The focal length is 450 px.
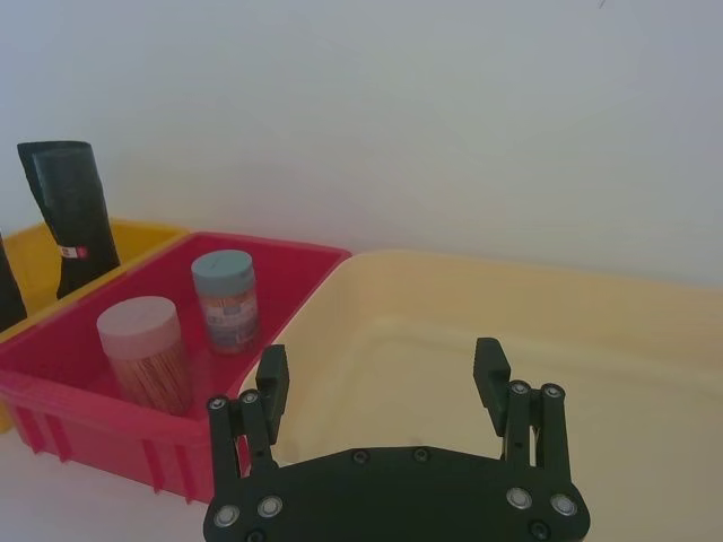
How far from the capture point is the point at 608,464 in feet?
0.926

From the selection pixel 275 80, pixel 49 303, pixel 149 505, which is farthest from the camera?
pixel 49 303

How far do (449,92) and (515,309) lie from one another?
0.626 feet

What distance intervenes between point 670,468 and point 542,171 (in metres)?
0.230

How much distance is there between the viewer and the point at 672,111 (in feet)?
1.042

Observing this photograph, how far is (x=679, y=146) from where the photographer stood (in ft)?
1.069

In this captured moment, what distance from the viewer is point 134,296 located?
0.385 metres

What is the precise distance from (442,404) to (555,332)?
0.121m

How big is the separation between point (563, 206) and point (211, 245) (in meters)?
0.335

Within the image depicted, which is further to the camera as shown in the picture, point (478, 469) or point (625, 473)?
point (625, 473)

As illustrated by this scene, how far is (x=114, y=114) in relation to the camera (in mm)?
480

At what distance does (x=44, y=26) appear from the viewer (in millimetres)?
449

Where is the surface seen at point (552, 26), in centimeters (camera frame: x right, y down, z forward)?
(13.7, -17.6, 31.7)

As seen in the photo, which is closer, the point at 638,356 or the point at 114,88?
the point at 638,356

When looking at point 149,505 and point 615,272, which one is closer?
point 149,505

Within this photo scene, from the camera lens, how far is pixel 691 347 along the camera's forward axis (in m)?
0.339

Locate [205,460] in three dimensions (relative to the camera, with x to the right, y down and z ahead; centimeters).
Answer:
(-8.4, 10.1, 23.4)

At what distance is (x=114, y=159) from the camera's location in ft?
1.683

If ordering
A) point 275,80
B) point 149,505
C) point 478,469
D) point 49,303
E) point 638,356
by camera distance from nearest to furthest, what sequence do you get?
point 478,469
point 149,505
point 638,356
point 275,80
point 49,303

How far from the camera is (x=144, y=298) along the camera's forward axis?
0.315 meters

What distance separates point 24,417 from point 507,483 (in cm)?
30.2

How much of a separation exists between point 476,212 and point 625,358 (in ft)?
0.563

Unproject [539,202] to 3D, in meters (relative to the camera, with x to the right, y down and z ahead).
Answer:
(0.150, -0.058, 0.377)
